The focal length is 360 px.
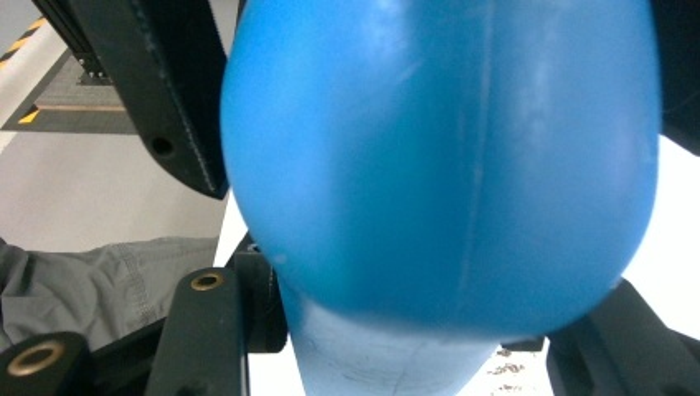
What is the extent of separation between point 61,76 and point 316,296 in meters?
1.917

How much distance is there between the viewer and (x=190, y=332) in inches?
2.33

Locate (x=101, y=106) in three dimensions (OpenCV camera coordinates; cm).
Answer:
(-95.5, -35.2, 137.2)

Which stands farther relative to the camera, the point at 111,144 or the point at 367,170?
the point at 111,144

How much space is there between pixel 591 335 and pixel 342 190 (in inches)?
2.00

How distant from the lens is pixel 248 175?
0.052 meters

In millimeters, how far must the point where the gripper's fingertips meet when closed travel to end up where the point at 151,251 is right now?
421

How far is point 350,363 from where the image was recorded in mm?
73

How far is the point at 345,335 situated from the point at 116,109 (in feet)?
5.350

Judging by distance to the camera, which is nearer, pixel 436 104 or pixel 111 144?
pixel 436 104

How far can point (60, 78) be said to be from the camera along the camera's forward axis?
1463 millimetres

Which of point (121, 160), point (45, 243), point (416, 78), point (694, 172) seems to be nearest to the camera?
point (416, 78)

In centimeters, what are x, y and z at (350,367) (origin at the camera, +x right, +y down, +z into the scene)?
(0.0, 3.5, 7.5)

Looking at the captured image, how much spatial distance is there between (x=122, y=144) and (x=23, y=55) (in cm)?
79.3

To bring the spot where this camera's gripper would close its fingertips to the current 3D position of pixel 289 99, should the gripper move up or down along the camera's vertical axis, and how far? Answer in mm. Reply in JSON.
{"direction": "up", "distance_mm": 19}

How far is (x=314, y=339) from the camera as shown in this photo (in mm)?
71

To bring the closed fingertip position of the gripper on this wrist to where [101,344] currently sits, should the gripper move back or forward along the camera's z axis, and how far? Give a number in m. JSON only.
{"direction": "forward", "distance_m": 0.267}

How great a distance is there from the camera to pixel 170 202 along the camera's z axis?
114.0 cm

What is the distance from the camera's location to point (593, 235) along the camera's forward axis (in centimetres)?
4.8

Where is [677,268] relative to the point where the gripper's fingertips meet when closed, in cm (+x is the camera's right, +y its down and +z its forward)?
(26.6, 5.3, 18.6)

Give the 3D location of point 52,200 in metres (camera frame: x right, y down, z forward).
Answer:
(-0.975, 0.009, 1.167)

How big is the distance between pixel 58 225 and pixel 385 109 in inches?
55.68

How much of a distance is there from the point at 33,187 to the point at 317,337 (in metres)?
1.547

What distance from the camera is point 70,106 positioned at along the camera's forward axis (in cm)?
138.2

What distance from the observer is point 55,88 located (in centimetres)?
143.2

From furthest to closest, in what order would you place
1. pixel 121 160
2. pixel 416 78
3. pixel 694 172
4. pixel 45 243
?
pixel 121 160
pixel 45 243
pixel 694 172
pixel 416 78

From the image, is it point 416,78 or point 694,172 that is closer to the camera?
point 416,78
